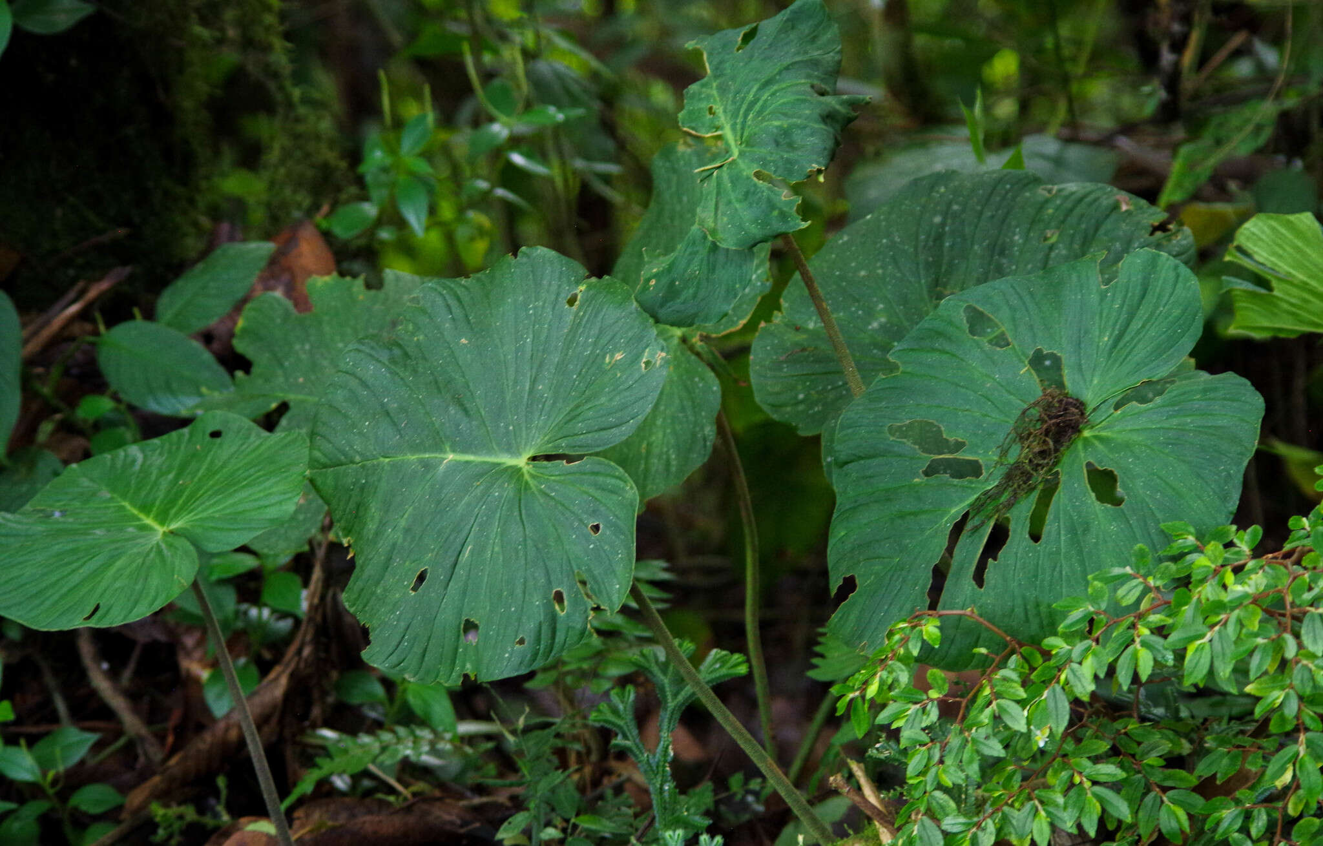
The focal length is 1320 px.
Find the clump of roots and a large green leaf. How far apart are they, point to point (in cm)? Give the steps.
Clump of roots: pixel (1032, 451), depth ≈ 99.8 cm
Large green leaf: pixel (933, 270), depth ≈ 120.0 cm
Offset across the image ≈ 16.4 cm
Depth offset = 120.0 - 99.8 = 20.2 cm
Distance = √(offset across the image² + depth offset²) = √(16.4² + 20.2²) = 26.0 cm
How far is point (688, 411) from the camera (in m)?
1.170
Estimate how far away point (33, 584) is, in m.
1.019
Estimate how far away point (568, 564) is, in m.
0.990
